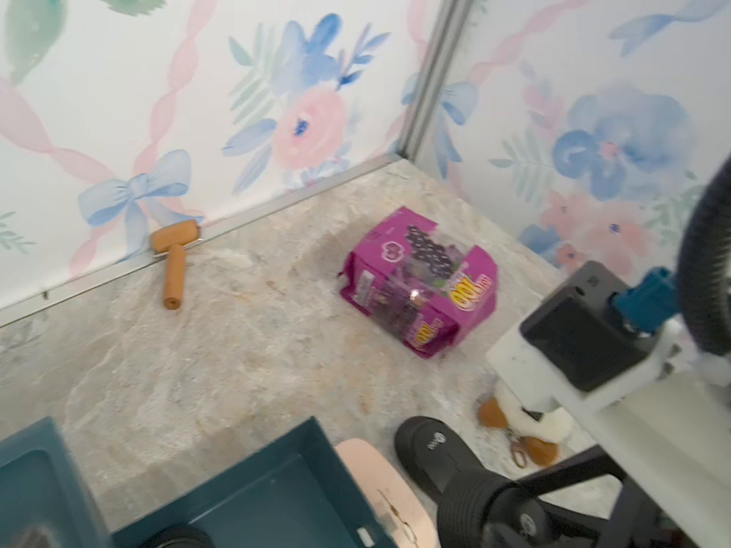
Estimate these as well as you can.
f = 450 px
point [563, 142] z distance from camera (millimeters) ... 703
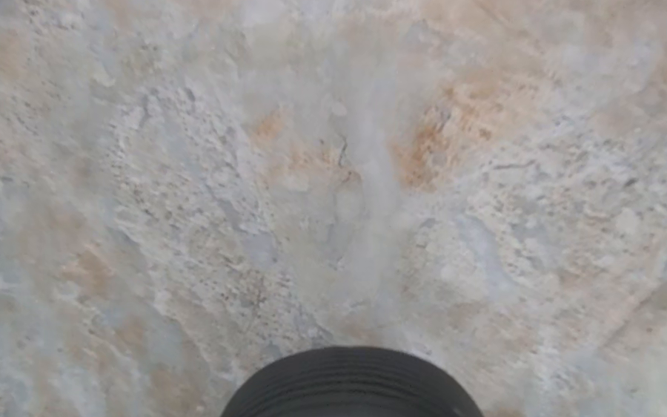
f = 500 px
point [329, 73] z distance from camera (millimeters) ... 115
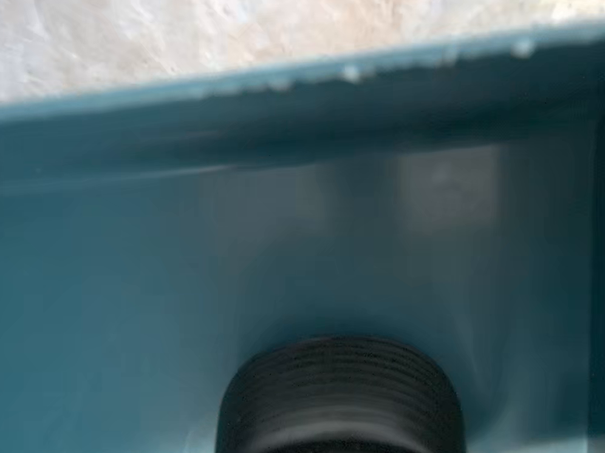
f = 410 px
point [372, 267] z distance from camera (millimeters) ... 100
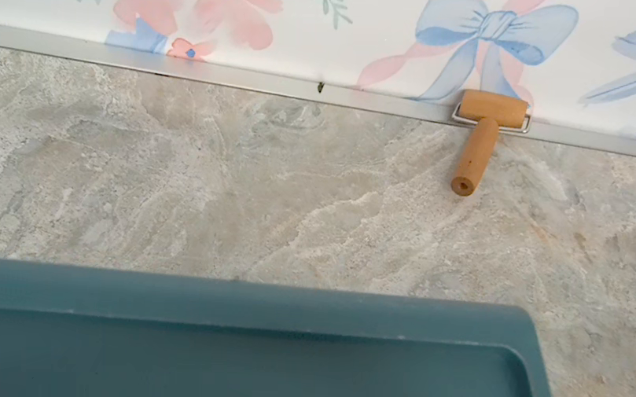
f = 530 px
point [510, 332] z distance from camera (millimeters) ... 139
